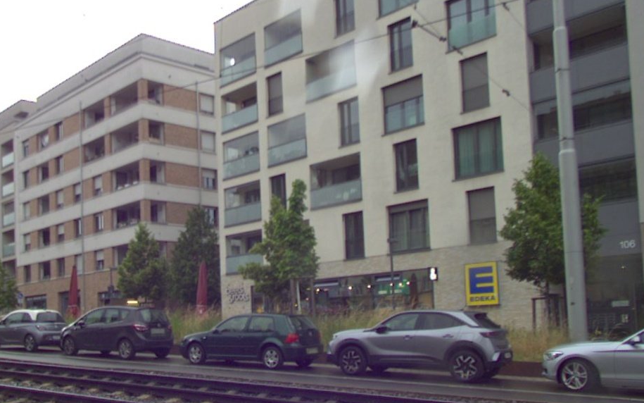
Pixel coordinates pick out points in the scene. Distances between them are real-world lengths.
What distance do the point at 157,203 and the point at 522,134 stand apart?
92.8 feet

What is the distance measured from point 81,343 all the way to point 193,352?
177 inches

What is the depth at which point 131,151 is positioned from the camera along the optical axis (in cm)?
5057

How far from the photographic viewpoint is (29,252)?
198 feet

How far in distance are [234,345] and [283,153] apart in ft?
75.2

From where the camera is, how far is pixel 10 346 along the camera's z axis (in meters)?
23.2

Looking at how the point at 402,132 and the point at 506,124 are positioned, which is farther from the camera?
the point at 402,132

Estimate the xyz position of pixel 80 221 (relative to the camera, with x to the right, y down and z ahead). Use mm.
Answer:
(-19569, 1409, 55115)

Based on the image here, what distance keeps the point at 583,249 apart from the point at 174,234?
35900 millimetres

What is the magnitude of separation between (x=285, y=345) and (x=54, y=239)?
149 feet

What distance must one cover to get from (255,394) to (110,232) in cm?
4230

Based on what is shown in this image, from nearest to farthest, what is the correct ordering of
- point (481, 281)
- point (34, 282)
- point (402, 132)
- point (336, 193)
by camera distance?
point (481, 281) → point (402, 132) → point (336, 193) → point (34, 282)

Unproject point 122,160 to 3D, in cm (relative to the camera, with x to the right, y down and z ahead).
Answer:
(-1476, -312, 5124)

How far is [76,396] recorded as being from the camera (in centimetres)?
991

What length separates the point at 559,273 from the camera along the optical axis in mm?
22002

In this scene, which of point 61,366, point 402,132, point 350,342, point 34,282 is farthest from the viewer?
point 34,282

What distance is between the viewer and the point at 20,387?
1178cm

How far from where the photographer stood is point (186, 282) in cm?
4524

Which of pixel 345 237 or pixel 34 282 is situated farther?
pixel 34 282

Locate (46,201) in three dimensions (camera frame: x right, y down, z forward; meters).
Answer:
(-24.81, -0.25, 60.96)

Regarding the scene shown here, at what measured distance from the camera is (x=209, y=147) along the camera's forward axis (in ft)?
180

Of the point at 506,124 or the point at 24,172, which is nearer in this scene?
the point at 506,124

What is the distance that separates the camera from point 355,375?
1661cm
